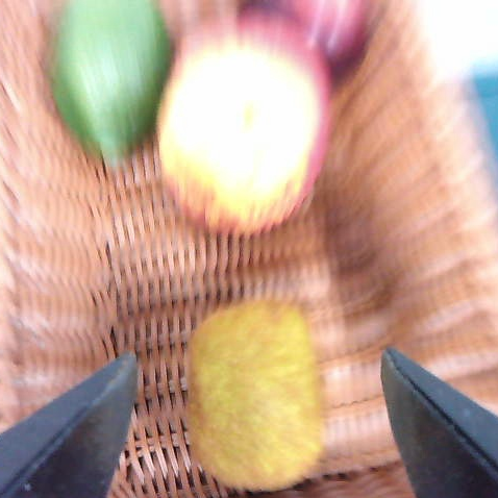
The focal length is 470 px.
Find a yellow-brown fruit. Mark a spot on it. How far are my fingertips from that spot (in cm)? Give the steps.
Where the fingertips would meet: pixel (264, 364), depth ~ 12.3 cm
Yellow-brown fruit: pixel (255, 395), depth ~ 17.3 cm
Forward = object depth - fingertip depth = 17.3 - 12.3 = 5.0 cm
Right of the fingertips ~ -0.3 cm
Down from the fingertips ~ 2.3 cm
Straight-line distance = sqrt(forward**2 + right**2 + down**2) = sqrt(5.0**2 + (-0.3)**2 + 2.3**2) = 5.5 cm
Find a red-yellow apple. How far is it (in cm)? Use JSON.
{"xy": [244, 135], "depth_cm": 18.5}
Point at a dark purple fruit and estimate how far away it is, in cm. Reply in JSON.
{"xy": [337, 26], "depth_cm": 21.2}
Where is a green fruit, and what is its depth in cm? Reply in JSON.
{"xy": [109, 74], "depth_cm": 20.8}
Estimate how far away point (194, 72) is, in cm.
19.0
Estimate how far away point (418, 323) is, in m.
0.210
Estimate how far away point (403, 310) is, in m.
0.218
